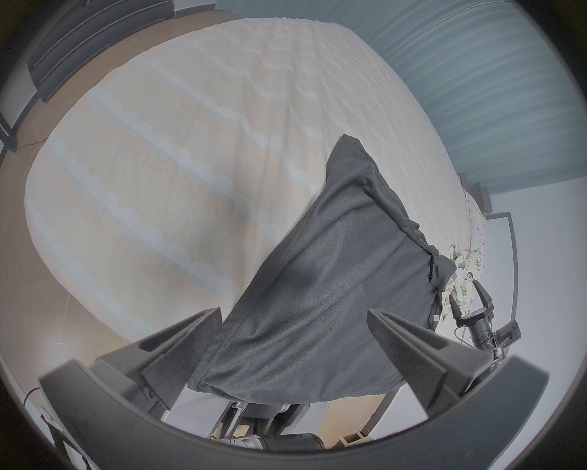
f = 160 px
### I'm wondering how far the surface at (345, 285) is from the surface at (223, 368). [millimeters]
Looks like 168 mm.

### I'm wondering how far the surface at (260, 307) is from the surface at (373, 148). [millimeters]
Looks like 326 mm.

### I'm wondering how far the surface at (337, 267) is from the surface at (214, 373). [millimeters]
Looks like 179 mm.

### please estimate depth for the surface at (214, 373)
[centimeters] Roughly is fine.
Around 12 cm.

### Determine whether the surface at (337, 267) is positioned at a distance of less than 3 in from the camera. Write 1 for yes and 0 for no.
0

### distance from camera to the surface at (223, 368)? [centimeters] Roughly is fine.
About 12 cm.

